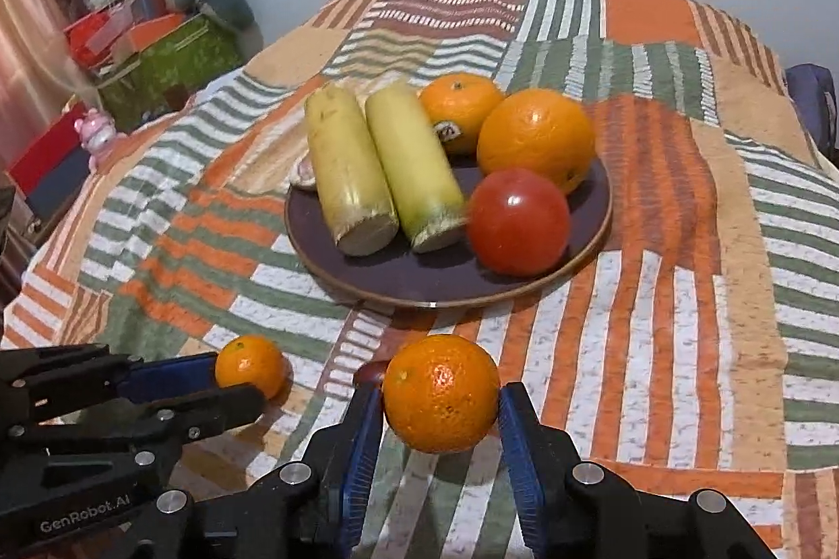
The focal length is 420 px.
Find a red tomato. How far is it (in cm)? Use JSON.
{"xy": [517, 214], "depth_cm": 17.1}
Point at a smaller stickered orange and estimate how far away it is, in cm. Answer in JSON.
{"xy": [255, 360], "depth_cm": 17.0}
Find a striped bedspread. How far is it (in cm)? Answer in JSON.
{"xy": [738, 342], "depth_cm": 16.5}
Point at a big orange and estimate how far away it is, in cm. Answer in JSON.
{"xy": [536, 129], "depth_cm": 19.0}
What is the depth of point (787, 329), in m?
0.162
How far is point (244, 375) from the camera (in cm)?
16.6
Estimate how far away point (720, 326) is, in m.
0.173
